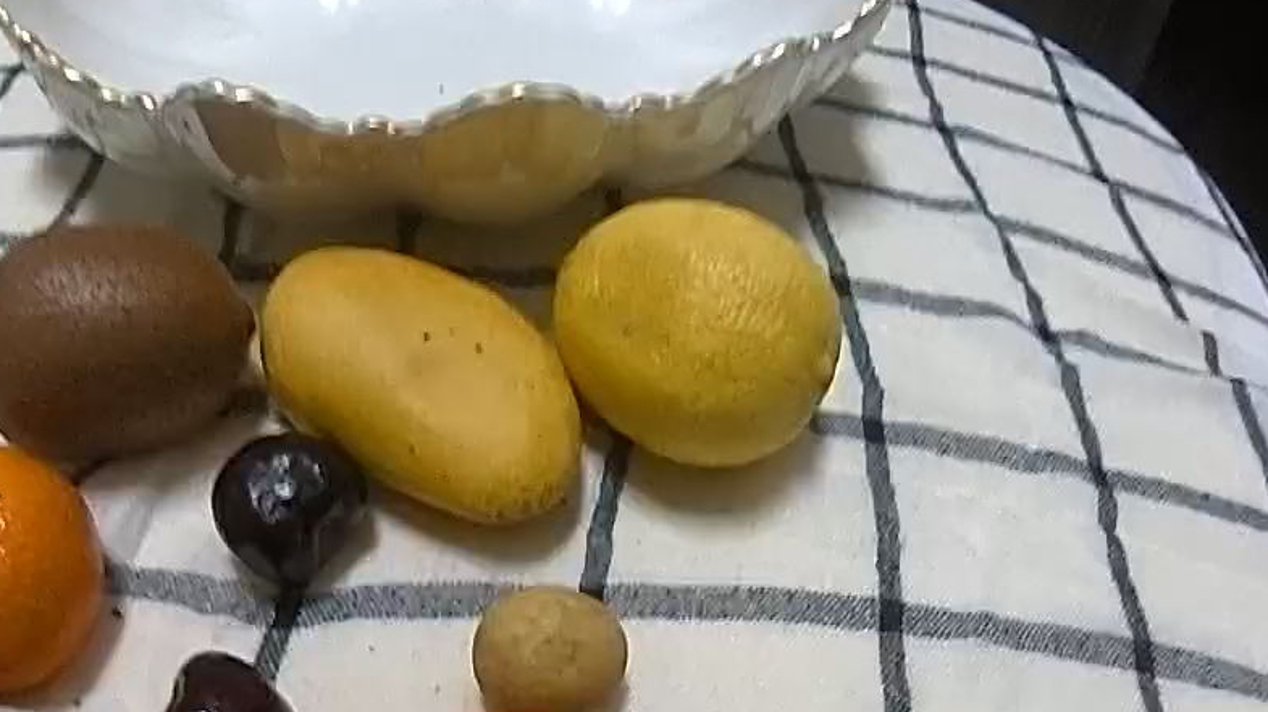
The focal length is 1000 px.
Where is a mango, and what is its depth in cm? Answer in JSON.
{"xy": [417, 378], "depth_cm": 19.1}
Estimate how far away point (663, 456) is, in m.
0.204
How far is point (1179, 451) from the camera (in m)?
0.231
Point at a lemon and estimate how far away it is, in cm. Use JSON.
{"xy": [696, 333], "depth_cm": 18.5}
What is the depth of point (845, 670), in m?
0.189
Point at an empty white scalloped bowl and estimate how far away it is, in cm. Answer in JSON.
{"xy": [443, 12], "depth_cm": 34.1}
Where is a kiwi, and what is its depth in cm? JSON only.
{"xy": [110, 339], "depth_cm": 18.3}
